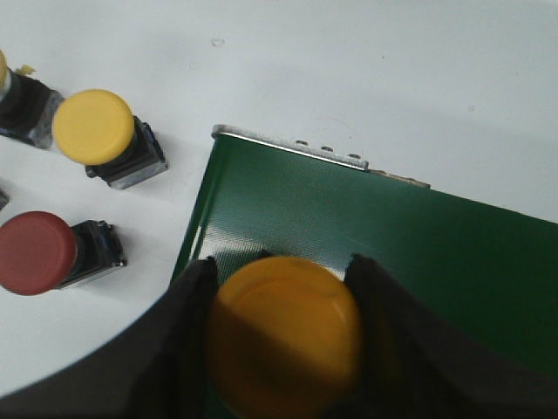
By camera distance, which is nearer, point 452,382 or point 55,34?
point 452,382

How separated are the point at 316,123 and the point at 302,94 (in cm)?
2.2

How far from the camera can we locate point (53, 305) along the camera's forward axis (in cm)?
26.3

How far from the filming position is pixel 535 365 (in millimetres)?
200

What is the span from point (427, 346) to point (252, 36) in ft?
0.871

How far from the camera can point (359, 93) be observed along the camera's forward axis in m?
0.295

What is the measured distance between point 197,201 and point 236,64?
12.4cm

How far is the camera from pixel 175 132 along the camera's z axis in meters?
0.284

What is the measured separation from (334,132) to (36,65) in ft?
0.673

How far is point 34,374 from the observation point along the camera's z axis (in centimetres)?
25.6

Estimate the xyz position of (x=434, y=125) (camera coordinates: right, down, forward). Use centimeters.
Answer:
(10.5, -4.4, 29.2)

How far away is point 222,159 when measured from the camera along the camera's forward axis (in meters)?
0.212

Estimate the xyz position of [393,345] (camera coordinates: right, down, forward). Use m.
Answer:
(0.024, 0.032, 0.089)

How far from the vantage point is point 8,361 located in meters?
0.256

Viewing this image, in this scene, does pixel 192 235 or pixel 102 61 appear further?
pixel 102 61

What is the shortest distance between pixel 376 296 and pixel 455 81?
0.799 feet

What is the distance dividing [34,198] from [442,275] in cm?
24.4

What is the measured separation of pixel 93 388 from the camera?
63 millimetres

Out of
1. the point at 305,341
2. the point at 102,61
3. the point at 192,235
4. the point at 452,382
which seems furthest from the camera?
the point at 102,61

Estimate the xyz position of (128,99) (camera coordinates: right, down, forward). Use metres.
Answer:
(-0.101, -0.061, 0.287)

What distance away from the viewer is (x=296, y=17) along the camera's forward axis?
11.99 inches

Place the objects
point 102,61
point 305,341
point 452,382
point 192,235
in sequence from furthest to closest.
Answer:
point 102,61, point 192,235, point 305,341, point 452,382
